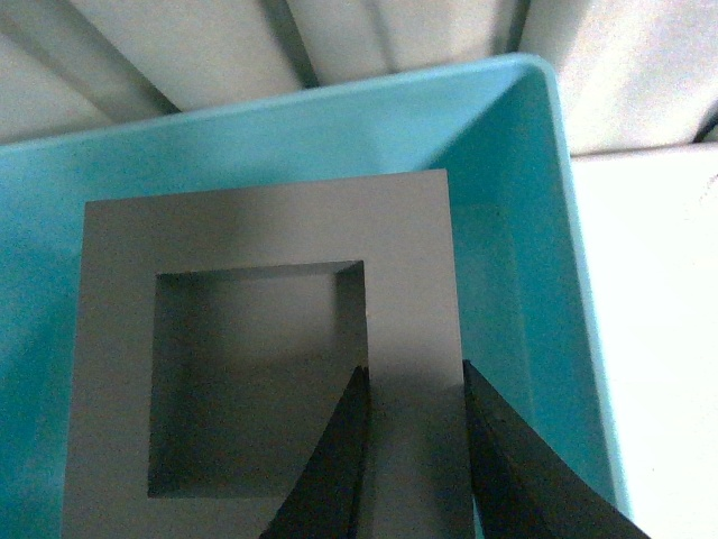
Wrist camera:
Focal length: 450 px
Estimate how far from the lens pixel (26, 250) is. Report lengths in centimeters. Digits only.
28.5

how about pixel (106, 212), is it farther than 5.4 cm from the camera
Yes

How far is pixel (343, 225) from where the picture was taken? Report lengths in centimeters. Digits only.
9.8

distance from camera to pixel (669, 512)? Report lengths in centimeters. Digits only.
19.7

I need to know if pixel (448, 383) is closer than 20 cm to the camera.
Yes

